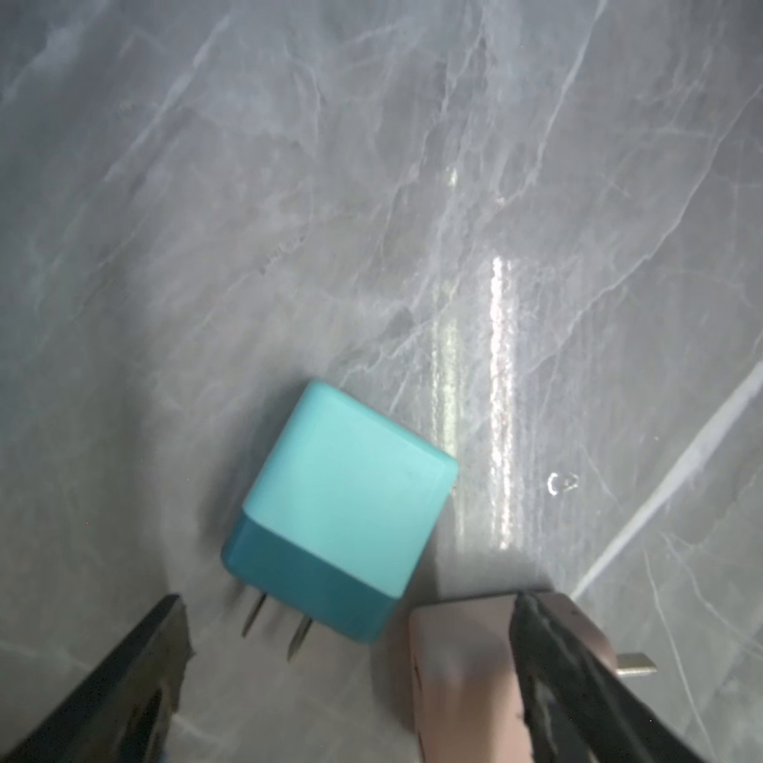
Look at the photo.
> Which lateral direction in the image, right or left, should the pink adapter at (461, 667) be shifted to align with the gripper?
left
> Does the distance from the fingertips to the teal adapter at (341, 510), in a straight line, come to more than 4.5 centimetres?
no
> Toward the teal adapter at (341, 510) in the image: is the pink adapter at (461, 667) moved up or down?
up
